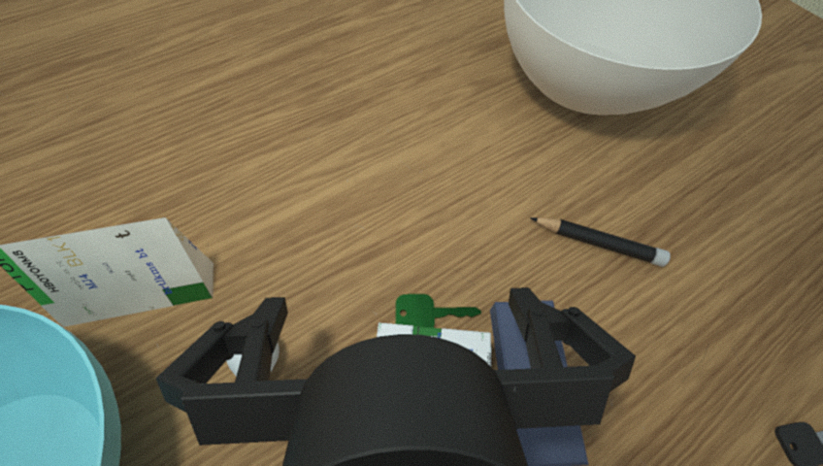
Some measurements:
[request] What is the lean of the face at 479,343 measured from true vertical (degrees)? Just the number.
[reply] 90
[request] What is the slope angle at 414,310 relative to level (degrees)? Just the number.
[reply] 0
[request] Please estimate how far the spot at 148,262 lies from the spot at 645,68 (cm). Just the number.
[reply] 30.0
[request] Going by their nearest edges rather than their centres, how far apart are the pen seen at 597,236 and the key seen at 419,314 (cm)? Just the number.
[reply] 7.3
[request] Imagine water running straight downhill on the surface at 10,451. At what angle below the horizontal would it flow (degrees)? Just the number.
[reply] 0
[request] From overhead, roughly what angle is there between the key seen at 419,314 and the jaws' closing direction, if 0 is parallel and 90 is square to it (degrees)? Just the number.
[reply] 1
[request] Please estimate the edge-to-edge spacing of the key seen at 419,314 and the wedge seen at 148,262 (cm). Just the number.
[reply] 11.2
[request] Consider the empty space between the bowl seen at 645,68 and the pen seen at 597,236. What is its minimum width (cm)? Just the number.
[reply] 8.2
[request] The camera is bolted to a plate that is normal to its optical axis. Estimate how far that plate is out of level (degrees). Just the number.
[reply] 28
